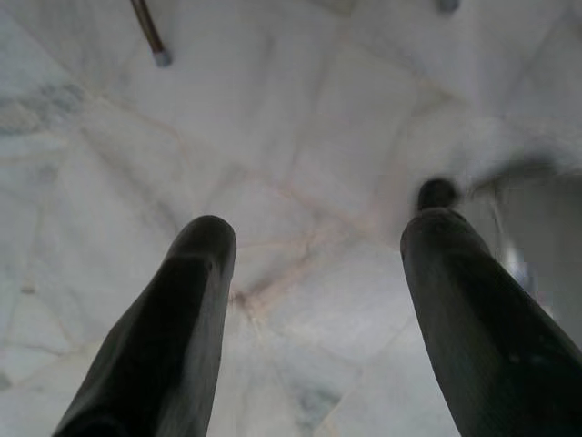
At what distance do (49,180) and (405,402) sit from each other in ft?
2.45

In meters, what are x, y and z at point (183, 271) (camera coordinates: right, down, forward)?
(-0.022, 0.011, 0.074)

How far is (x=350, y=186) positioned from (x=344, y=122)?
0.326 feet

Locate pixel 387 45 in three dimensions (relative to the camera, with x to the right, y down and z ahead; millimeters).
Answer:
(141, -258, 553)

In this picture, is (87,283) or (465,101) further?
(87,283)

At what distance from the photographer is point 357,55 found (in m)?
0.56

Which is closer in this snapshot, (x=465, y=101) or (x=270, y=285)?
(x=465, y=101)

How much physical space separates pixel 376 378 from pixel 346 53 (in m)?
0.53

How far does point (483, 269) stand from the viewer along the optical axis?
0.07m

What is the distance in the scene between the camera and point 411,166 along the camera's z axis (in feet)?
1.86

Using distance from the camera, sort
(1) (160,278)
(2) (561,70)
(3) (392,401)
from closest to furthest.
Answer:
(1) (160,278) < (2) (561,70) < (3) (392,401)

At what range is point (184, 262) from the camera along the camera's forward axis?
7.7 centimetres

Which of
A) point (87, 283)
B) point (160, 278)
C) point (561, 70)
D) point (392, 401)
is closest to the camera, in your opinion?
point (160, 278)

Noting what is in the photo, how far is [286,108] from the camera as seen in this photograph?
0.59 metres

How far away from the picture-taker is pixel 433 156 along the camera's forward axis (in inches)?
21.98

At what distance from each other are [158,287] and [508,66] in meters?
0.61

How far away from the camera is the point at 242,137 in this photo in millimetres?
612

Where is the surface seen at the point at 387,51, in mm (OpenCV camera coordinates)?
(141, -250, 554)

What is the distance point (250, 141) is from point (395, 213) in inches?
10.22

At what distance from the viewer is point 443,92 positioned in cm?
54.5

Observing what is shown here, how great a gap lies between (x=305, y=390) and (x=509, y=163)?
0.49 m

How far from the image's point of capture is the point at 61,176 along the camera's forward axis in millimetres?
678

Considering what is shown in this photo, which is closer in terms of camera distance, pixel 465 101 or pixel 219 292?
pixel 219 292
